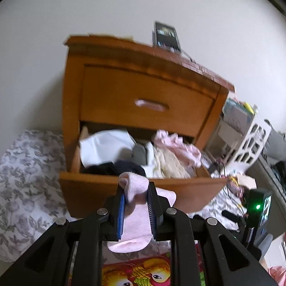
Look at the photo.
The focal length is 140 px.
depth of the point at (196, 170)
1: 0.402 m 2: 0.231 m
1
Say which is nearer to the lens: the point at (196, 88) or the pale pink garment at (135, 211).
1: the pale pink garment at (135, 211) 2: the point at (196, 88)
1
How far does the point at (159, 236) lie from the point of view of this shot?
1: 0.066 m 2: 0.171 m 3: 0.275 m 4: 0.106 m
1
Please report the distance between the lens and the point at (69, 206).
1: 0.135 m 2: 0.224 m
2
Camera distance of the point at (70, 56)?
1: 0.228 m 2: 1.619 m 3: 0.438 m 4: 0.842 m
1
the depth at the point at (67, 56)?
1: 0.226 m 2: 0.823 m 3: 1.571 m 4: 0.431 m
1
